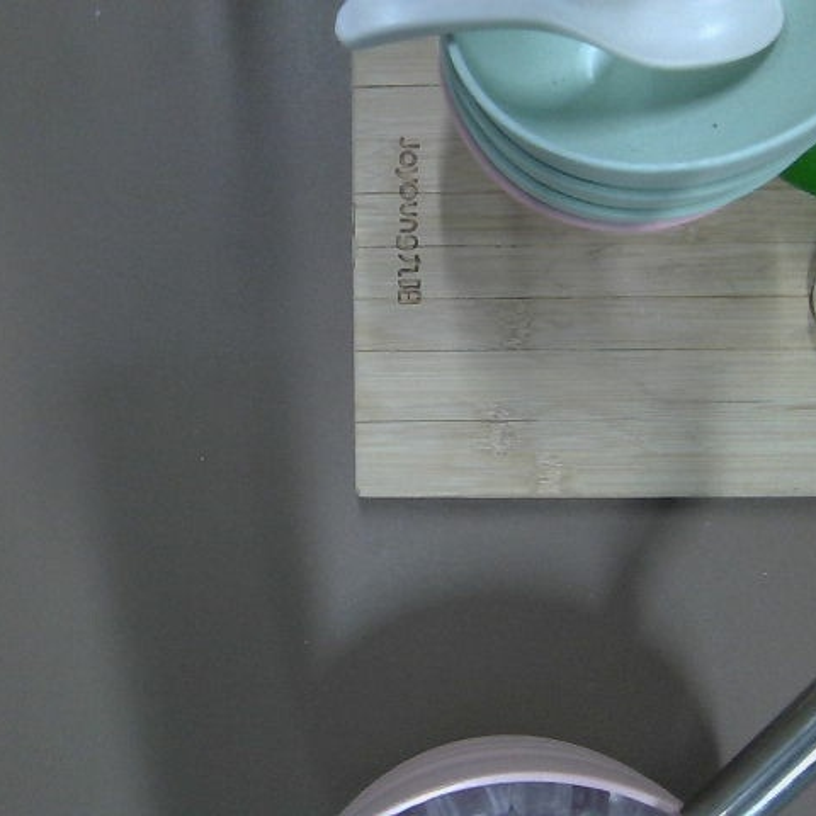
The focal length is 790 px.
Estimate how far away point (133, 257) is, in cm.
35.5
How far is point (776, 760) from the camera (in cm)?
23.3
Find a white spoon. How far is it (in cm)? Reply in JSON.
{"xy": [650, 33], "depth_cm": 26.2}
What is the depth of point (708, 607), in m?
0.35
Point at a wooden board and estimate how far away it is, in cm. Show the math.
Location: (548, 357)
Edge pixels: (354, 269), (815, 269)
Size in pixels = 815 - 354 = 461 px
Real size: about 19.6 cm
Depth = focal length * real size / size in pixels = 790 * 19.6 / 461 = 33.6 cm
